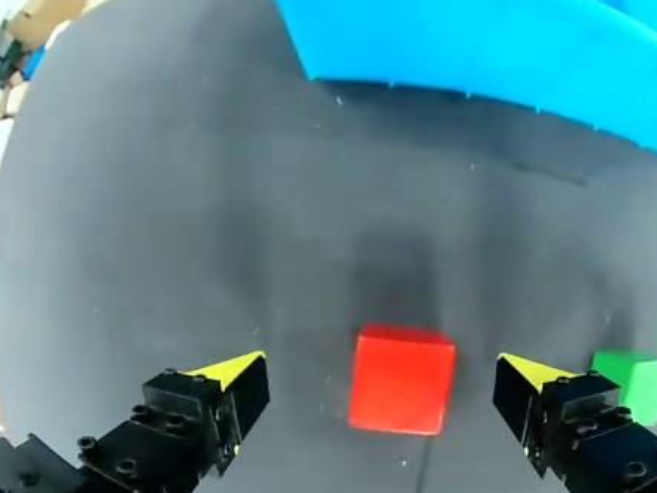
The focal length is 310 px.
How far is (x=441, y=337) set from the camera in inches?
3.94

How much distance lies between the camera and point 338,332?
11.6 cm

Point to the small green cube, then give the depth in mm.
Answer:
(635, 383), 66 mm

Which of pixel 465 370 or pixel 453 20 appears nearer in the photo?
pixel 453 20

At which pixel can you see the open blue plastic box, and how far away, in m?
[487, 11], 0.066 m

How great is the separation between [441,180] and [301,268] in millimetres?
64

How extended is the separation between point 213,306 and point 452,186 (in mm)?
108

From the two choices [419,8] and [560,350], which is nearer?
[419,8]

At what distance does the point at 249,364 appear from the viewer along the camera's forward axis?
0.323 feet

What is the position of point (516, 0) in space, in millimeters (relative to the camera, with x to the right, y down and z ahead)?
(49, -71, 56)

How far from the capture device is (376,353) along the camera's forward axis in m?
0.086

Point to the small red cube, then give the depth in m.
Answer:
(402, 380), 0.083 m

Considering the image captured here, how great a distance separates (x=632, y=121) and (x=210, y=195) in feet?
0.647

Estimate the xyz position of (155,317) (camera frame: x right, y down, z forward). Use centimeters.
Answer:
(-8.2, 3.3, 13.0)

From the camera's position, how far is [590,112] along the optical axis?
94 millimetres

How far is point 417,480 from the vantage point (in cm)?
10.3

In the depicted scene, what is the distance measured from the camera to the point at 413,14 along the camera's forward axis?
3.09 inches

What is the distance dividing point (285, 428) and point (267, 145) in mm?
119

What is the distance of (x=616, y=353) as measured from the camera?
0.087 metres
